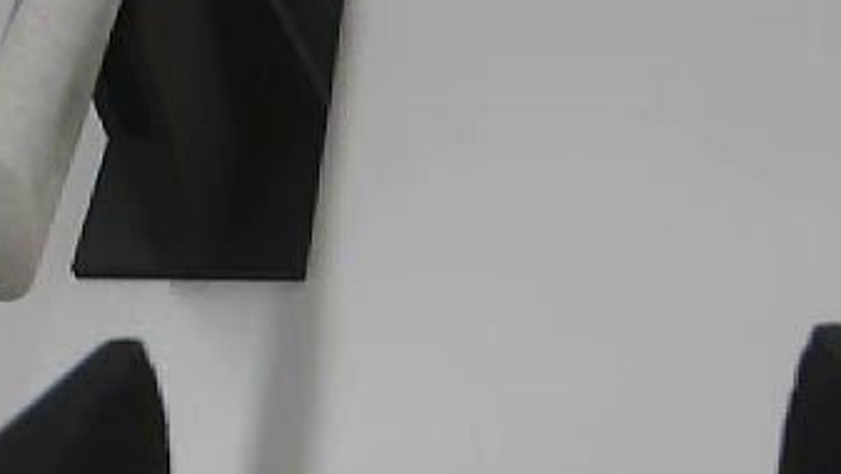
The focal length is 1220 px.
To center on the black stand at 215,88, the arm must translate left.
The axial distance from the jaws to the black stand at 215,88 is 0.280 m.
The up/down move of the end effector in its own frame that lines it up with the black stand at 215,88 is 0.066 m down.
